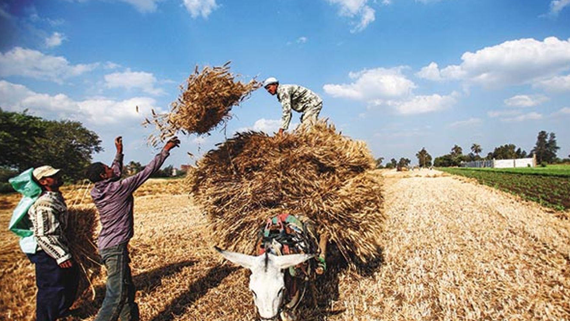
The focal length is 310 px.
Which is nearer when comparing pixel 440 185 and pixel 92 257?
pixel 92 257

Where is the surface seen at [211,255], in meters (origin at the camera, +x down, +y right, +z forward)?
(2.20, -1.70, 7.10)

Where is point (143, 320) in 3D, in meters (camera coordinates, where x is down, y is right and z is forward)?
(2.32, -2.05, 4.43)

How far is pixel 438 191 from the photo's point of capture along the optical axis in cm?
1927

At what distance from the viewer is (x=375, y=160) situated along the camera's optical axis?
571 cm

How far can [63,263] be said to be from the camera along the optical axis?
373 cm

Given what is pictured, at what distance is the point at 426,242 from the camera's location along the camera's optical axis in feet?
25.4

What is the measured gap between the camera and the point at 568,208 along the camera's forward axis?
13.0m

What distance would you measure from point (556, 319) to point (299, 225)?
353 centimetres

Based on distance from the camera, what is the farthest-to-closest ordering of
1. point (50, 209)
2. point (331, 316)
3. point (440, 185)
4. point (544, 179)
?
point (544, 179), point (440, 185), point (331, 316), point (50, 209)

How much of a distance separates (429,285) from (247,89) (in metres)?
4.49

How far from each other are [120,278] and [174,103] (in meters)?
2.43

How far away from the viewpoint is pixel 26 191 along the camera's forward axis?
3.72 m

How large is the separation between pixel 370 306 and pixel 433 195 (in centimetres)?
1440

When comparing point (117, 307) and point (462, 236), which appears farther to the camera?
point (462, 236)

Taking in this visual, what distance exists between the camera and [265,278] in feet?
9.34

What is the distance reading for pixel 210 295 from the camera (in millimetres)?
5088

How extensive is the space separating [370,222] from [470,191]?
1749cm

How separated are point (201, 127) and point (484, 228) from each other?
873cm

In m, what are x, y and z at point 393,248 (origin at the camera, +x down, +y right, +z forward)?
(2.10, 2.60, 7.30)

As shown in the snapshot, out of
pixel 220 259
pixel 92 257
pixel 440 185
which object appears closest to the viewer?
pixel 92 257

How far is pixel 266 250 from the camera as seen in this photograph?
10.8 ft
